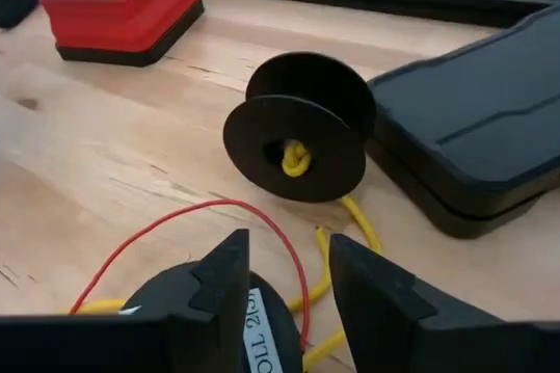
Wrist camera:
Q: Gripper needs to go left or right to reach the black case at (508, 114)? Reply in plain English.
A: For alignment with the black case at (508, 114), the direction of travel is right.
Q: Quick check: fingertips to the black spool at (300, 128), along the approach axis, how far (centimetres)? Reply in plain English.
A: The fingertips would come level with the black spool at (300, 128) after a forward move of 4.6 centimetres.
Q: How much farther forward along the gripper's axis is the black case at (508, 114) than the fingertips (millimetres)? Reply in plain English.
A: Counting only the direction the gripper points, the black case at (508, 114) is ahead of the jaw tips by 52 millimetres.
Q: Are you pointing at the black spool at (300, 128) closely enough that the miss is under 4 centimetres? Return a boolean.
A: true
